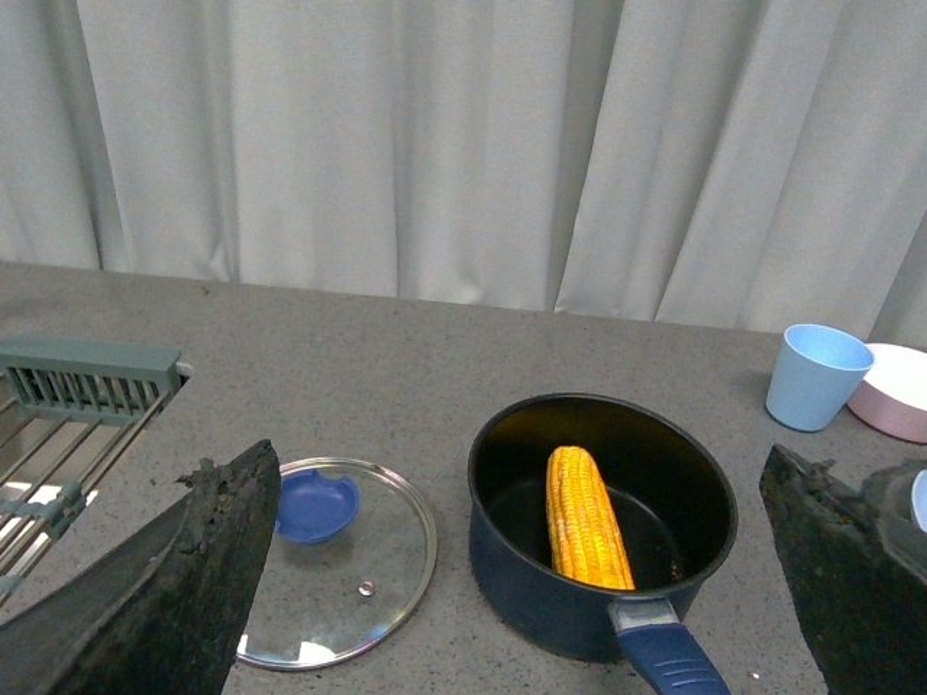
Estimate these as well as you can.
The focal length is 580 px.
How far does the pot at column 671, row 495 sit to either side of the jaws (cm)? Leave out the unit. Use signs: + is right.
14.2
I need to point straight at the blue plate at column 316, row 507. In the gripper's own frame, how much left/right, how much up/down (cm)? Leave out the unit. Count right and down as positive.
-10.7, 21.2
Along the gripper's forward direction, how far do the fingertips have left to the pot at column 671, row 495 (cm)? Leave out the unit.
23.5
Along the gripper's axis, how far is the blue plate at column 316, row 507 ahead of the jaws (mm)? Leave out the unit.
204
